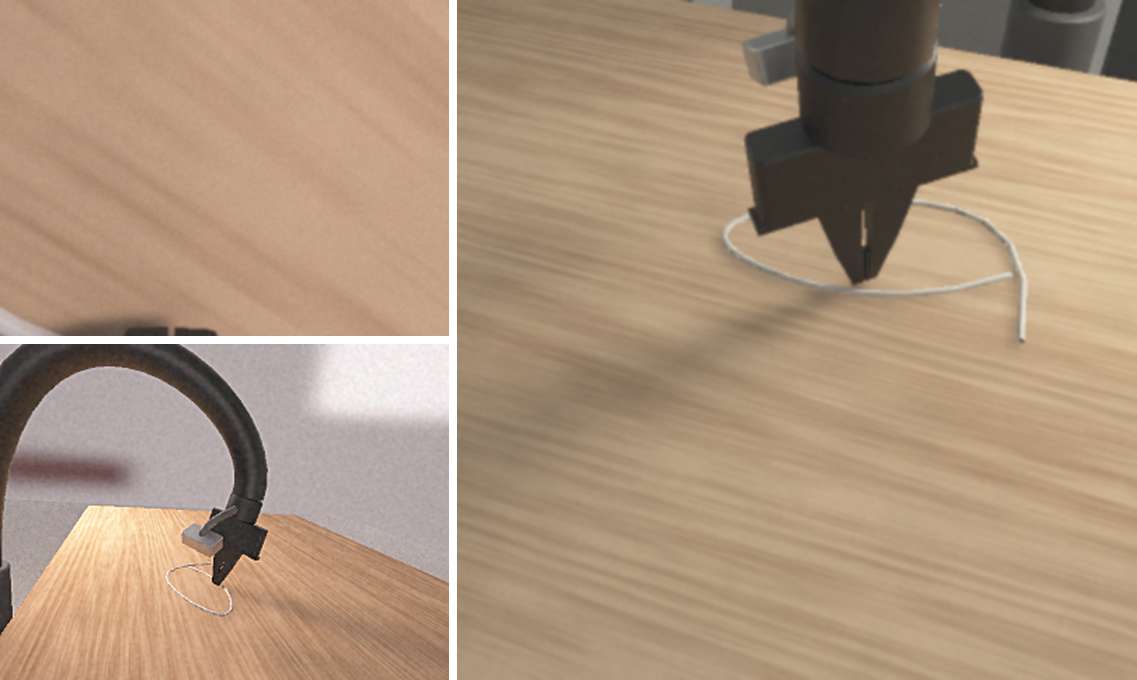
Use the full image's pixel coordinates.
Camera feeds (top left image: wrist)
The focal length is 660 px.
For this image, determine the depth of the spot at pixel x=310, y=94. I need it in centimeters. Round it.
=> The camera is 12 cm from the spot at pixel x=310, y=94.
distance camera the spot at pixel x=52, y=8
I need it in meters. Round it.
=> 0.11 m from the camera.
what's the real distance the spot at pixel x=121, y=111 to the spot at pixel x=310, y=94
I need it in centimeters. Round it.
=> About 3 cm, straight-line.
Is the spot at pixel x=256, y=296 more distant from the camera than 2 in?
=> Yes.
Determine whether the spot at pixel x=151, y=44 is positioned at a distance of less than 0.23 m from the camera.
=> Yes.
